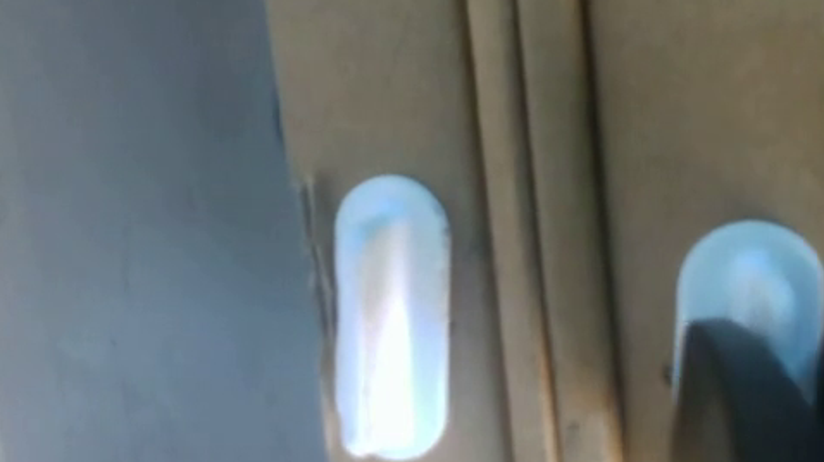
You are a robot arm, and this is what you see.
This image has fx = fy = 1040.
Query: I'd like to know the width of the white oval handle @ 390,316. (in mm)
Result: 14 mm
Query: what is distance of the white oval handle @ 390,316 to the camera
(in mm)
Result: 128 mm
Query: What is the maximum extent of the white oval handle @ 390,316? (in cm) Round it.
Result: 4 cm
